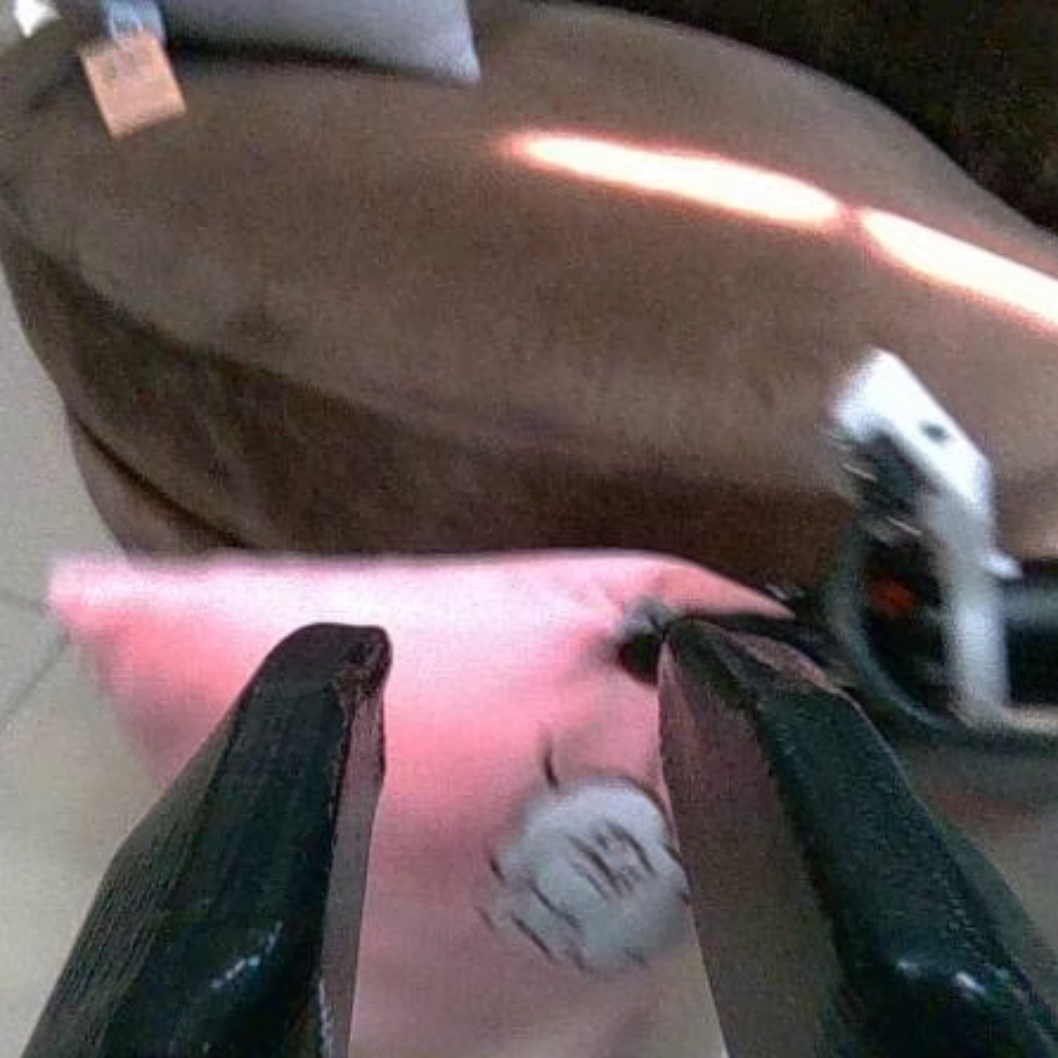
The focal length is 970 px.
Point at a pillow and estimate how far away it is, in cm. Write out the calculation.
Position in the image: (422, 36)
Edges: (204, 41), (472, 41)
Apparent span = 472 - 204 = 268 px
Actual span ≈ 15.1 cm
Depth = focal length · actual span / apparent span = 970 · 15.1 / 268 = 54.7 cm
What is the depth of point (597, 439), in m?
0.447
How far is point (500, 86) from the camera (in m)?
0.534
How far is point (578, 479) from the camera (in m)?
0.460
